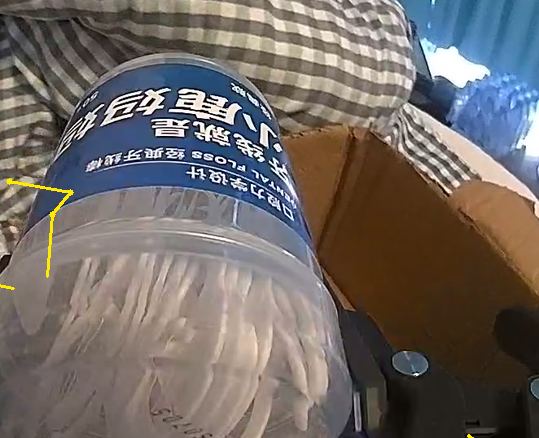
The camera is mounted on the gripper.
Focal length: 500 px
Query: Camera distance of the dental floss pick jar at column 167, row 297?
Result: Around 6.2 centimetres.
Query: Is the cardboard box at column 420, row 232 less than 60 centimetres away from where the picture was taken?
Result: Yes.
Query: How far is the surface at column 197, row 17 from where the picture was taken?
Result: Around 29.3 centimetres.
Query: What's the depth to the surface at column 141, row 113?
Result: Around 9.4 centimetres.
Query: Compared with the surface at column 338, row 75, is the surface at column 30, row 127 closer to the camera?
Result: No.
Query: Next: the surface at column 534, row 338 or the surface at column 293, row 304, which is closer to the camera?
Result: The surface at column 293, row 304.
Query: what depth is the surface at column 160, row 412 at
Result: Around 6.8 centimetres.
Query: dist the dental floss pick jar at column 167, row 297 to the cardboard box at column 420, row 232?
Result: Around 30.9 centimetres.
